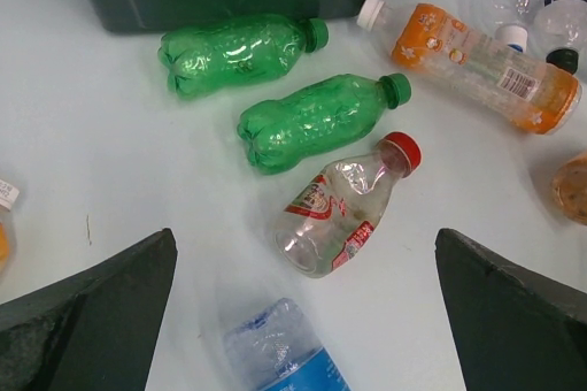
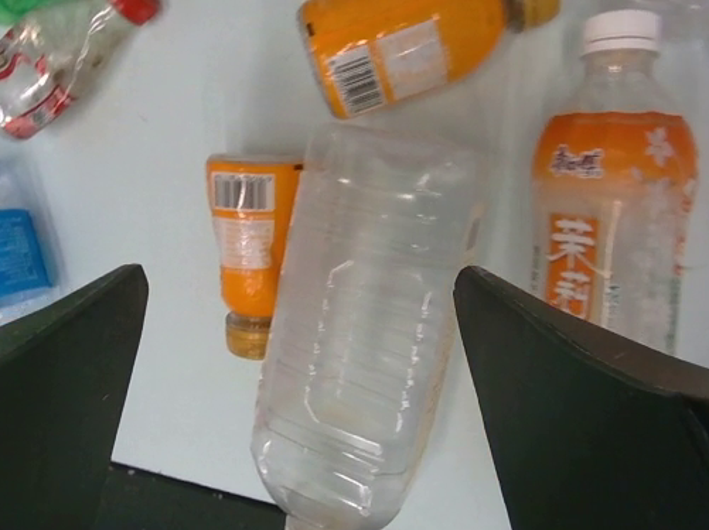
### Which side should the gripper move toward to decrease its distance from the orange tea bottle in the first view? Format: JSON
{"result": "right"}

